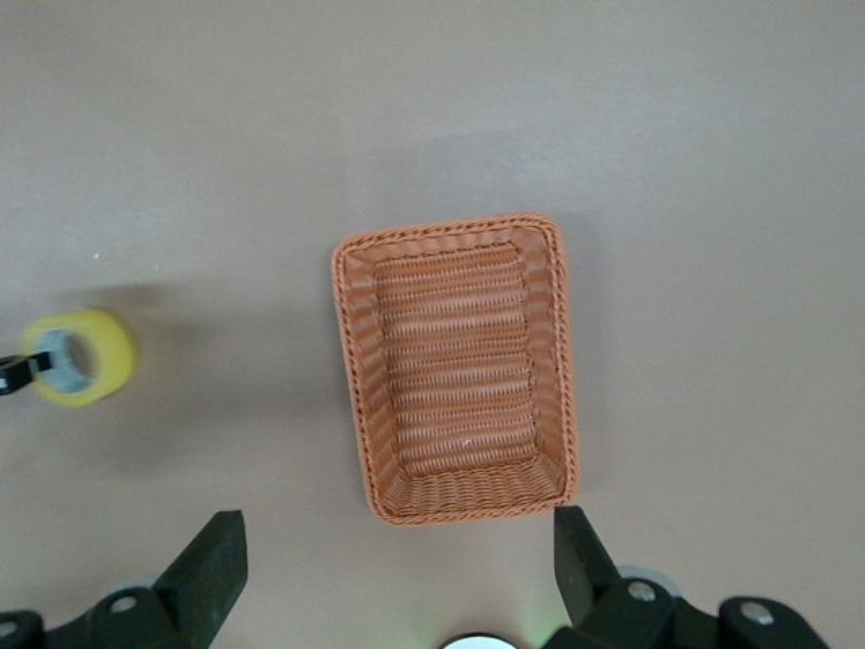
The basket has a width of 239mm.
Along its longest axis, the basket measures 340mm.
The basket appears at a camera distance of 610mm.
